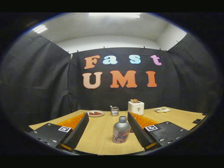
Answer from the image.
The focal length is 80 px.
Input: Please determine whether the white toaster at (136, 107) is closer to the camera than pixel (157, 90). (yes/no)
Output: yes
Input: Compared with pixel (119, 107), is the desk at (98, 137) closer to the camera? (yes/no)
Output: yes
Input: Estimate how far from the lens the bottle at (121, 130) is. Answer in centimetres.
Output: 22.4 cm
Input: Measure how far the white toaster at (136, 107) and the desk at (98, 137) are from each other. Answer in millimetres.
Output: 423 mm
